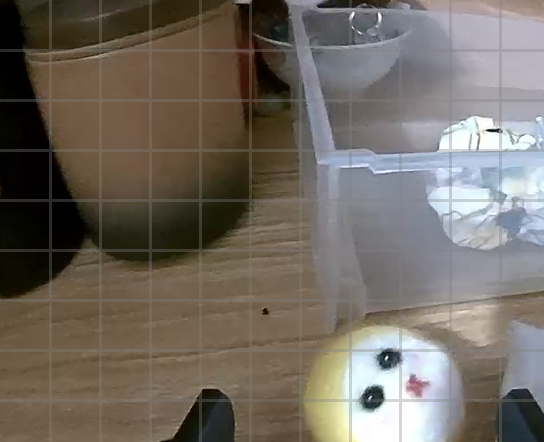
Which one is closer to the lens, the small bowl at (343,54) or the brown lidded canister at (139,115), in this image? the brown lidded canister
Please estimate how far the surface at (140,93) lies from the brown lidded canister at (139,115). 8 mm
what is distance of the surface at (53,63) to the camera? 142 mm
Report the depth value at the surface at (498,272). 160 mm
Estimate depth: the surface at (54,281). 203 mm
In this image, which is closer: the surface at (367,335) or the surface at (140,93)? the surface at (367,335)
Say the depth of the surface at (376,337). 126 mm
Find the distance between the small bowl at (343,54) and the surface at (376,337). 184 mm
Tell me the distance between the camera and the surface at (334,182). 123 mm
